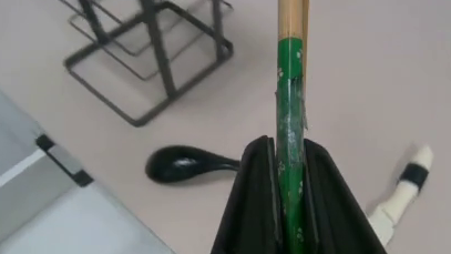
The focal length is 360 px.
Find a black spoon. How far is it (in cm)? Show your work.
Position in the image: (178, 162)
Edge pixels: (192, 146), (192, 176)
Size in the image = 176 - 146 = 30 px
Actual size ≈ 3.0 cm
Distance from the camera = focal length · actual size / size in the image = 360 · 3.0 / 30 = 36.0 cm
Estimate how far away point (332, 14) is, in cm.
56.6
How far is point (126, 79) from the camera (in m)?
0.43
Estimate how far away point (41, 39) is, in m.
0.44
